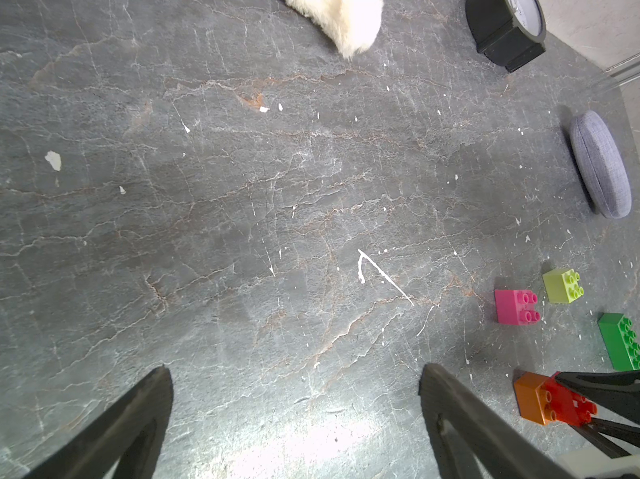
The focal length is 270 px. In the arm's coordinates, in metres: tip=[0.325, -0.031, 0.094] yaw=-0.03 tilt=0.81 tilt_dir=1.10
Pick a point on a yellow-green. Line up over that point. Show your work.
Yellow-green: at (562, 284)
Where the gripper would land: (242, 350)
Error right in the image ≈ 0.369 m
Error up in the image ≈ 0.045 m
Image right, in the arm's axes = (cos(yaw), sin(yaw)) = (cos(-0.03), sin(-0.03)) = (1.000, -0.030)
Image up, in the arm's axes = (-sin(yaw), cos(yaw)) = (0.030, 1.000)
Move = error right · image right + error up · image up = 0.369 · (1.000, -0.030) + 0.045 · (0.030, 1.000) = (0.370, 0.034) m
Goal = tip + move = (0.325, -0.031) + (0.370, 0.034) = (0.695, 0.003) m
Distance to move = √(0.370² + 0.034²) = 0.372 m
Lined up to begin with (within 0.02 m)? 0.372 ≥ 0.02, so no
